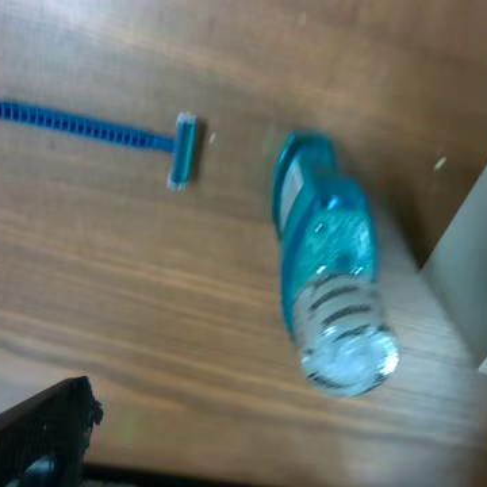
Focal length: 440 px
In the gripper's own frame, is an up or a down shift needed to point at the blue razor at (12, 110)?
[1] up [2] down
[1]
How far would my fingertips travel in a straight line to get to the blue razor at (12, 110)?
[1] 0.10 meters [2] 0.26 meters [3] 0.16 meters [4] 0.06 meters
[2]
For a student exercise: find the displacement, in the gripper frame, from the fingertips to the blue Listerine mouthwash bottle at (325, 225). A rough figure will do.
0.01 meters right, 0.01 meters up, 0.08 meters forward
